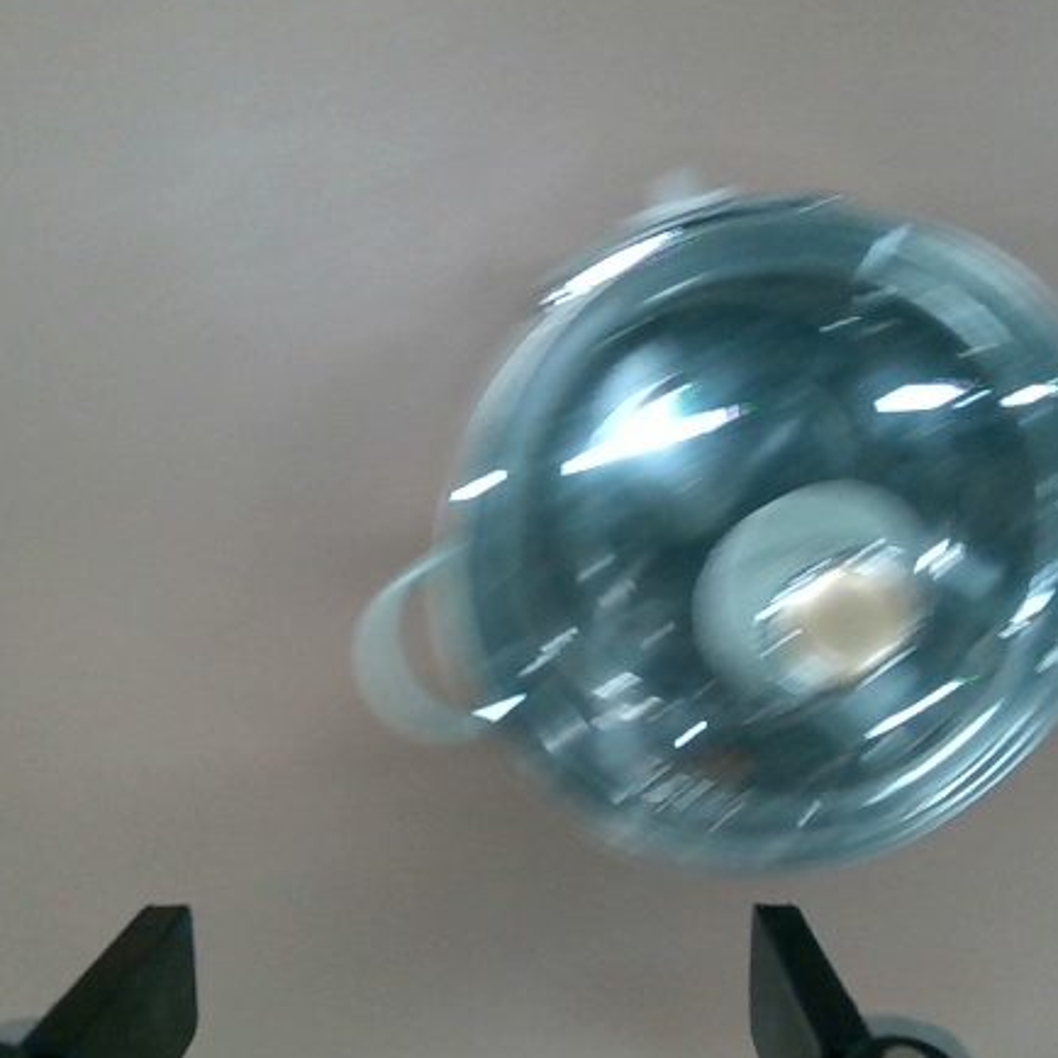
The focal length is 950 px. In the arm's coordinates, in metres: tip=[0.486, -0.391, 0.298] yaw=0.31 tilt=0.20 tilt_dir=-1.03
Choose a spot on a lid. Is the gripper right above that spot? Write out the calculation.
Lid: at (783, 508)
Spot straight below the gripper: (480, 599)
Error right in the picture ~ 0.114 m
Error up in the picture ~ 0.028 m
Picture right, in the arm's axes = (cos(yaw), sin(yaw)) = (cos(0.31), sin(0.31)) = (0.952, 0.305)
Picture up, in the arm's axes = (-sin(yaw), cos(yaw)) = (-0.305, 0.952)
Move = error right * picture right + error up * picture up = 0.114 * (0.952, 0.305) + 0.028 * (-0.305, 0.952) = (0.100, 0.061) m
New position = tip + move = (0.486, -0.391) + (0.100, 0.061) = (0.586, -0.330) m
Distance to move = sqrt(0.100**2 + 0.061**2) = 0.117 m
Lined up (within 0.02 m)? 0.117 >= 0.02, so no
